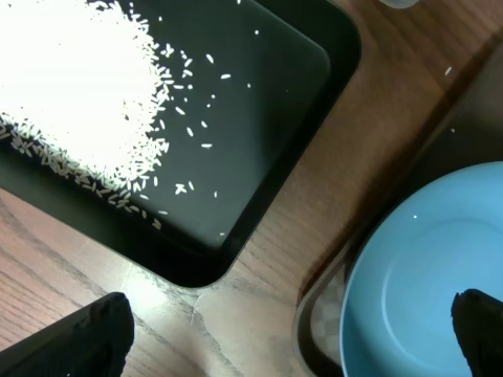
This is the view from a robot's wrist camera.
Query: Is the rice-strewn black tray at (293,58) less than 0.4 m from where the fingers end? Reply YES or NO.
Result: YES
